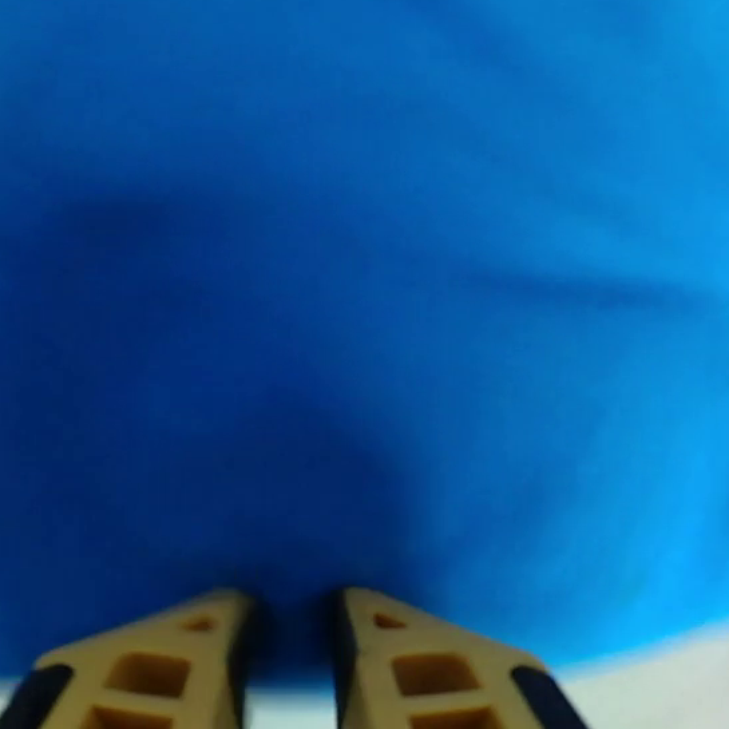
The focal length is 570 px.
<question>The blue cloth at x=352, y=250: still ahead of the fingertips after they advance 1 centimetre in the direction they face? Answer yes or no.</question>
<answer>yes</answer>
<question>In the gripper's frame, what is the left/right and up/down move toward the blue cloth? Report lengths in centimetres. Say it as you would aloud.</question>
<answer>one centimetre to the right, six centimetres up</answer>
